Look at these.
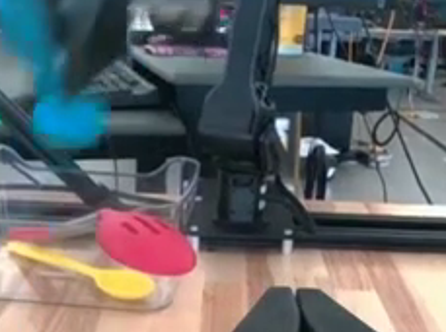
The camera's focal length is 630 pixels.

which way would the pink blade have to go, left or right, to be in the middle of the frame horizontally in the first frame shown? Right.
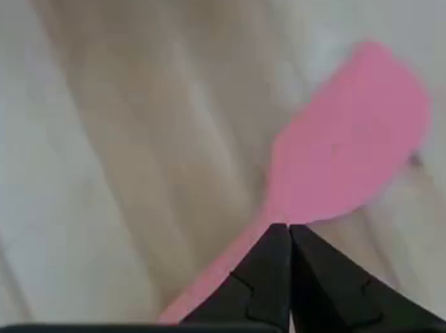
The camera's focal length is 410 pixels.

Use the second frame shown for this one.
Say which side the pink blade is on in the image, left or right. Right.
